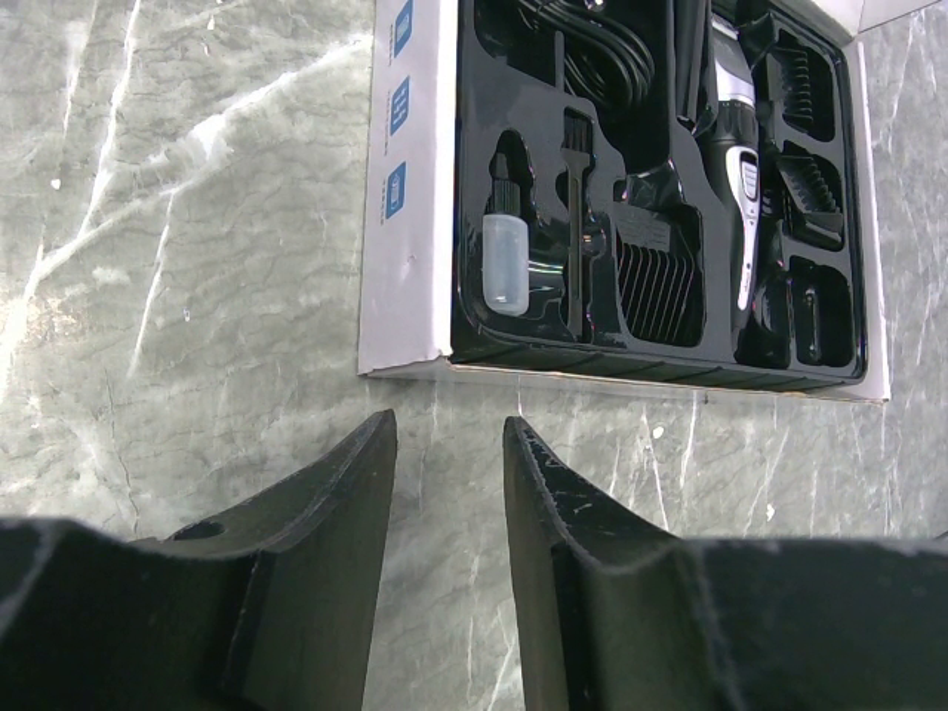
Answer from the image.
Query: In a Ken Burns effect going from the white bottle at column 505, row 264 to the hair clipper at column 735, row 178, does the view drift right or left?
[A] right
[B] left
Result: A
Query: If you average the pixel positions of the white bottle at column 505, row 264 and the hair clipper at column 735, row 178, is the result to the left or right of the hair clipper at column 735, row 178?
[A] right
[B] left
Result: B
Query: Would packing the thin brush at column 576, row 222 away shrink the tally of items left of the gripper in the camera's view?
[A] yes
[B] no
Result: B
